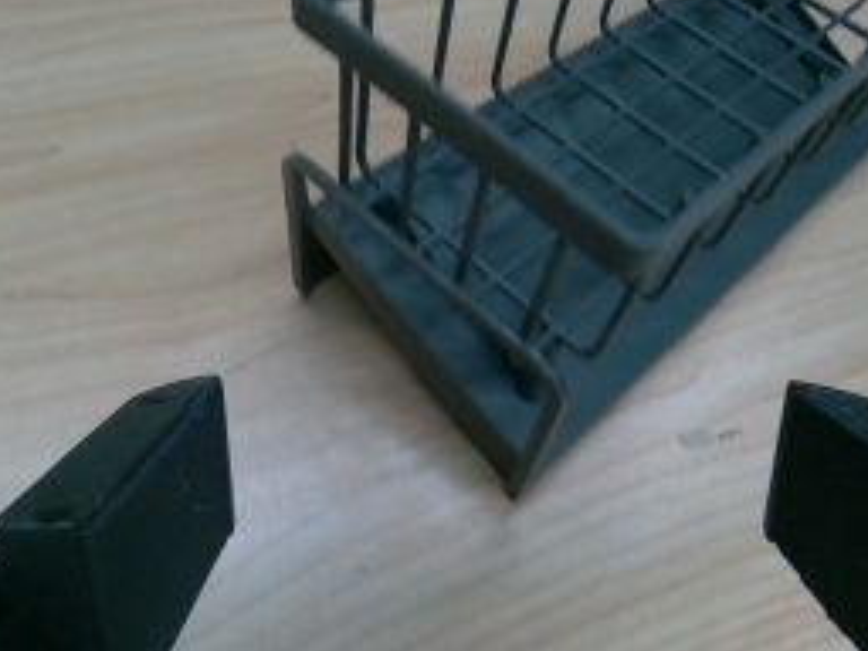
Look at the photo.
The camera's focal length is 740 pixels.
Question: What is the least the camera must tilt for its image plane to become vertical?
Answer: 55 deg.

